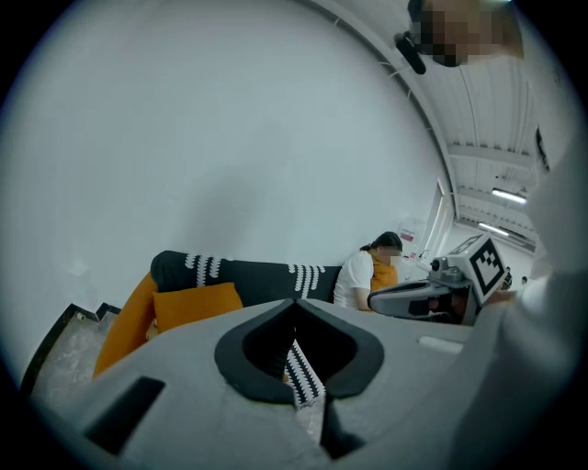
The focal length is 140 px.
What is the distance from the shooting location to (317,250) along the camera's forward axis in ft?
3.287

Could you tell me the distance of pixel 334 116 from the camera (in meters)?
0.749

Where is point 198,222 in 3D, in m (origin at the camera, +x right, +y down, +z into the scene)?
(-0.488, -0.049, 0.638)

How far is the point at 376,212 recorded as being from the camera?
1168mm

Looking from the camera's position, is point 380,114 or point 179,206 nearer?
point 179,206

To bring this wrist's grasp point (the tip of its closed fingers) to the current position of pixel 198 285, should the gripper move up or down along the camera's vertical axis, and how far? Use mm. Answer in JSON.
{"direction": "down", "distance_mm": 237}

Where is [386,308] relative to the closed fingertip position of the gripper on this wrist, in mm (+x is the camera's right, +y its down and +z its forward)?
(108, 43, 30)

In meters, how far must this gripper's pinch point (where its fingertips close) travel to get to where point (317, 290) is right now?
0.981

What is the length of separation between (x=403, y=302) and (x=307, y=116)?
37.96 inches

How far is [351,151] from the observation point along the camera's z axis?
878mm

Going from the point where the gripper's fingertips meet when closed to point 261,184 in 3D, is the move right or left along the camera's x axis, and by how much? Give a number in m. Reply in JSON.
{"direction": "left", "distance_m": 0.178}

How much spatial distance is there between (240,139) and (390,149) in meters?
1.312

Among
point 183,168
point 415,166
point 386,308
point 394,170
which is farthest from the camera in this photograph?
point 415,166

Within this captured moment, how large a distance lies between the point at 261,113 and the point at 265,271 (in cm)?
90.4

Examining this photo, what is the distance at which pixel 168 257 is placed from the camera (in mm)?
579

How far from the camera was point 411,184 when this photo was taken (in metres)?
1.342

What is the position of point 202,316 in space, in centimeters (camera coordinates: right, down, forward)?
(-36.5, 34.2, 45.0)

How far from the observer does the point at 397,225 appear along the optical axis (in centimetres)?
141.2

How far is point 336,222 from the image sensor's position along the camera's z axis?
1001 mm

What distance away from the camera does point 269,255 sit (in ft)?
2.812

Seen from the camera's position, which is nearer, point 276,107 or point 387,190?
point 276,107

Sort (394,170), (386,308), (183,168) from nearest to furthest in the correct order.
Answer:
(386,308)
(183,168)
(394,170)

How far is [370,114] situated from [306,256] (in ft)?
4.203

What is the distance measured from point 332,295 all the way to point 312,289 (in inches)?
8.79

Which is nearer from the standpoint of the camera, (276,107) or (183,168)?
(183,168)

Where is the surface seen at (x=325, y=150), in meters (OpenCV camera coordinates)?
(0.211, -0.527, 0.801)

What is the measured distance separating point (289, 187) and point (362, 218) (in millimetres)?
710
